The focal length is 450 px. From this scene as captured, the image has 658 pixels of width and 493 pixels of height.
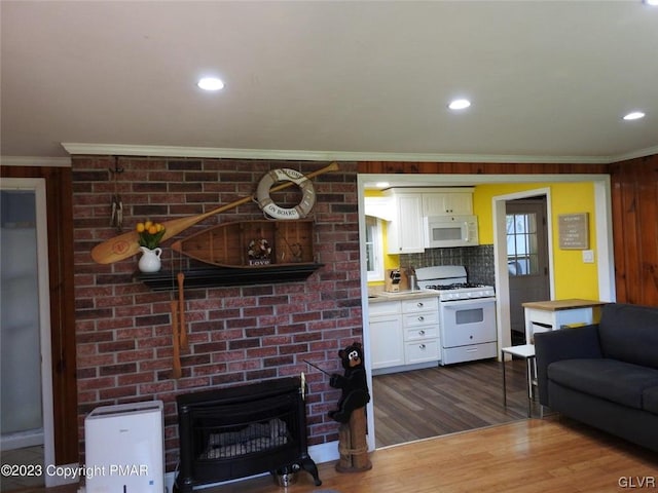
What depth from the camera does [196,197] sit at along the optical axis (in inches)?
118

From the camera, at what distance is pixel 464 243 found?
5.79m

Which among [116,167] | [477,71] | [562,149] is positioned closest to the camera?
[477,71]

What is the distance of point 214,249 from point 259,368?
34.5 inches

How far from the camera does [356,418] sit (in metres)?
3.04

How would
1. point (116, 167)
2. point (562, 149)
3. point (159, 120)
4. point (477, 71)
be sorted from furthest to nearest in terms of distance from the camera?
point (562, 149) → point (116, 167) → point (159, 120) → point (477, 71)

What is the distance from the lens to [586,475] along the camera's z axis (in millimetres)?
2850

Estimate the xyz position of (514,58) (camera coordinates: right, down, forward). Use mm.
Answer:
(714, -726, 1728)

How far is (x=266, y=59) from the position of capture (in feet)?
5.38

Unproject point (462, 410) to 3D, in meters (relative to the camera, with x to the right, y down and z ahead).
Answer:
(1.20, 1.47, 4.04)

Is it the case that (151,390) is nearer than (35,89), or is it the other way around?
(35,89)

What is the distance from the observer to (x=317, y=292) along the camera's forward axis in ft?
10.7

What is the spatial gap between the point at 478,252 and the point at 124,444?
4.74m

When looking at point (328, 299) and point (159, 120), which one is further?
point (328, 299)

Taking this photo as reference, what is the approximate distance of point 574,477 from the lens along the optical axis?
9.28ft

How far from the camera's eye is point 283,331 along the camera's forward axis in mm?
3160

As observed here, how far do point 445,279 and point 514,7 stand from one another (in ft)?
16.0

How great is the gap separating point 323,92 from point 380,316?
351cm

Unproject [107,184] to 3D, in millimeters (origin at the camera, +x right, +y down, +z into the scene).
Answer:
(-1396, -392, 2830)

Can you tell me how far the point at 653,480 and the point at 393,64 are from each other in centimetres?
292

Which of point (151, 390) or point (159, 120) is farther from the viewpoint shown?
point (151, 390)

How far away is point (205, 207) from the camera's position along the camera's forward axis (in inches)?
119

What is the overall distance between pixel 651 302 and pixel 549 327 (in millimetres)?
838
